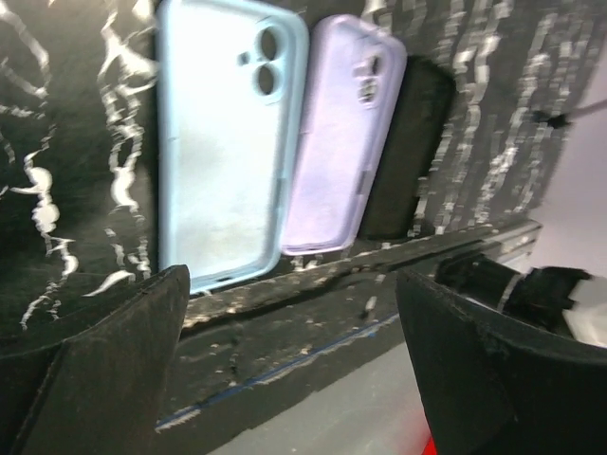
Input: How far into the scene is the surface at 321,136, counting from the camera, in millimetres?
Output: 242 mm.
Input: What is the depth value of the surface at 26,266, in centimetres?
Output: 16.0 cm.
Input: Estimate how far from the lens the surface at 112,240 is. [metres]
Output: 0.181 m.
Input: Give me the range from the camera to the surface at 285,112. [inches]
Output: 8.5 in.
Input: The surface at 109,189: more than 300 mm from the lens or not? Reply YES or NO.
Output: NO.
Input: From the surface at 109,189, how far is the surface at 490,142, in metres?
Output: 0.413 m.
